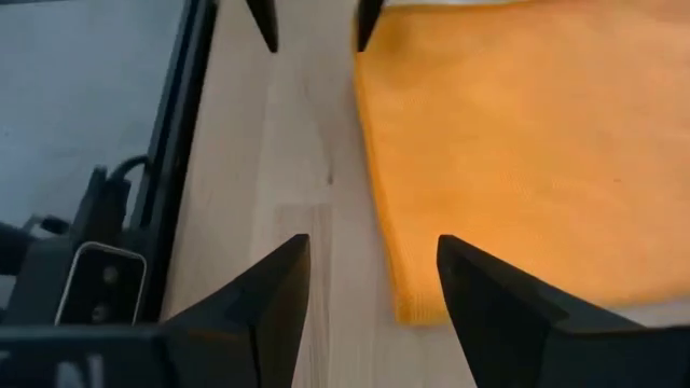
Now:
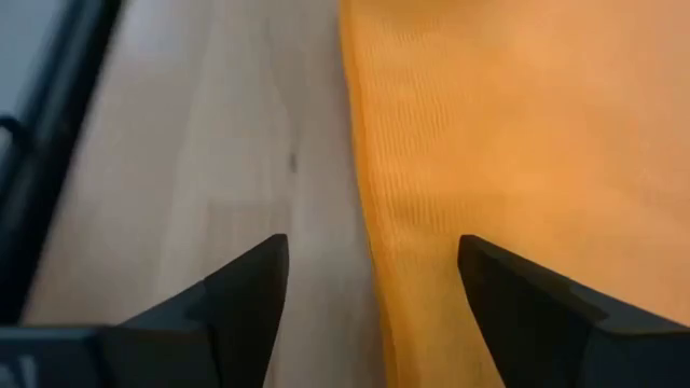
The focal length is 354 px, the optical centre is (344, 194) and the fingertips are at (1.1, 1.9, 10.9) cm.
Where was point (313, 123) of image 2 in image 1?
[341, 151]
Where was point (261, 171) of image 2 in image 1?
[309, 184]
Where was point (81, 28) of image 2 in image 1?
[181, 90]
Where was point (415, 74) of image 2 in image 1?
[407, 116]
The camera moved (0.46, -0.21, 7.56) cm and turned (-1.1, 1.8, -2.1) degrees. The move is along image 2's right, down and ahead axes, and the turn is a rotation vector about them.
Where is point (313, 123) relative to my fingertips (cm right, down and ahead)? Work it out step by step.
In image 1: (341, 151)
Lens distortion: small
With the camera's turn undone = (341, 151) rotated by (1.1, -1.8, 2.1) degrees = (332, 144)
Disparity in y = 144 − 123 = 21 px
Pixels from centre = 144 − 194 = -50 px
Depth = (focal length × move down − pixels from centre × move ahead) ÷ disparity = (354 × (-0.21) − (-50) × 7.56) ÷ 21 = (-74.34 − (-378)) ÷ 21 = 303.66 ÷ 21 = 14.5 cm
Right of the camera = (x − centre x) × depth ÷ focal length = (313 − 344) × 14.5 ÷ 354 = -1.3 cm
Down from the camera = (y − centre y) × depth ÷ focal length = (123 − 194) × 14.5 ÷ 354 = -2.9 cm
Offset = (right, down, depth) − fingertips = (-1.3, -2.9, 14.5) − (1.1, 1.9, 10.9) = (-2.4, -4.8, 3.6) cm
Would the fingertips close on that exact spot? no
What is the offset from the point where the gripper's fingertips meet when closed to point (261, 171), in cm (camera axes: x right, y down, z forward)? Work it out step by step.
In image 1: (309, 184)
Lens distortion: small
With the camera's turn undone = (309, 184) rotated by (1.1, -1.8, 2.1) degrees = (298, 176)
Disparity in x = 298 − 261 = 37 px
Pixels from centre = 298 − 344 = -46 px
Depth = (focal length × move right − pixels from centre × move ahead) ÷ disparity = (354 × 0.46 − (-46) × 7.56) ÷ 37 = (162.84 − (-347.76)) ÷ 37 = 510.6 ÷ 37 = 13.8 cm
Right of the camera = (x − centre x) × depth ÷ focal length = (261 − 344) × 13.8 ÷ 354 = -3.2 cm
Down from the camera = (y − centre y) × depth ÷ focal length = (171 − 194) × 13.8 ÷ 354 = -0.9 cm
Offset = (right, down, depth) − fingertips = (-3.2, -0.9, 13.8) − (1.1, 1.9, 10.9) = (-4.3, -2.8, 2.9) cm
Would the fingertips close on that exact spot? no
